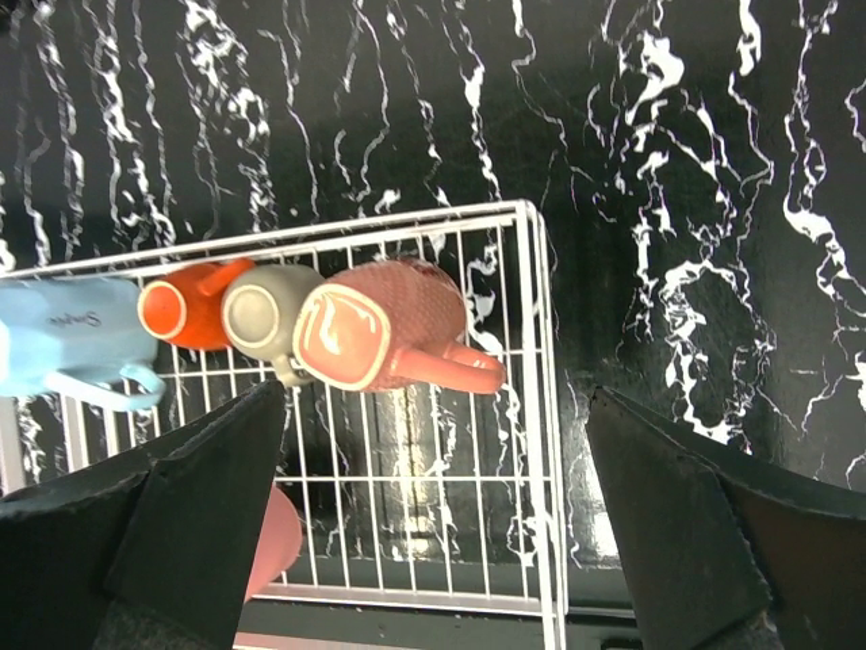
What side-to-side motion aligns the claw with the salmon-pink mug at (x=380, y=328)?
25mm to the left, more or less.
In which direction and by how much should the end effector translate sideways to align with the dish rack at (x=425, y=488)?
It's 8mm to the left.
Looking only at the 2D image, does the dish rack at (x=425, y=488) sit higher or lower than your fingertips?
The dish rack at (x=425, y=488) is lower in the 2D image.
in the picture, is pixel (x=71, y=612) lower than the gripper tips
Yes.
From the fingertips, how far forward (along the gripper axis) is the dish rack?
It's 92mm.
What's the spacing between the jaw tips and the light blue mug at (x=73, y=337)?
Around 312mm to the light blue mug at (x=73, y=337).
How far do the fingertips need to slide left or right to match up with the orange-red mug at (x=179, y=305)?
Around 166mm to the left.
